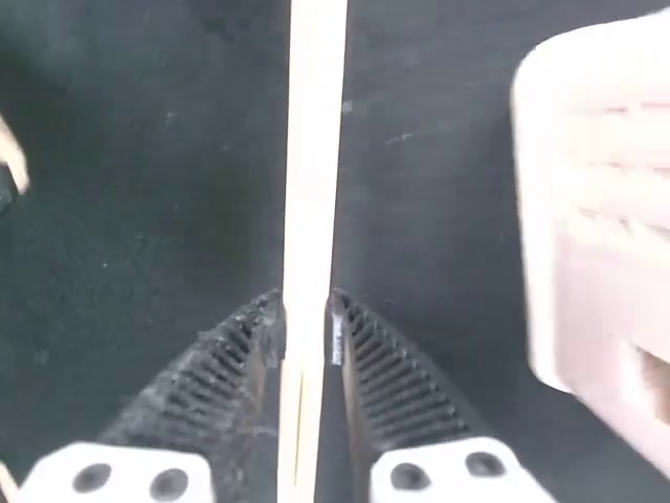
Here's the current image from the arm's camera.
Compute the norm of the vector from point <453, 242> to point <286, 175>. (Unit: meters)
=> Best guess: 0.071 meters.
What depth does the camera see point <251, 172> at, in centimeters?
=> 17.4 centimeters or so.
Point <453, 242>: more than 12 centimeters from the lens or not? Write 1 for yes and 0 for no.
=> 1
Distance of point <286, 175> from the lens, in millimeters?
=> 176 millimeters.
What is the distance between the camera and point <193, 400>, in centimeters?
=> Estimated at 9.2 centimeters.
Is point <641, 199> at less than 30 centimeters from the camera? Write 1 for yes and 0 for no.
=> 1
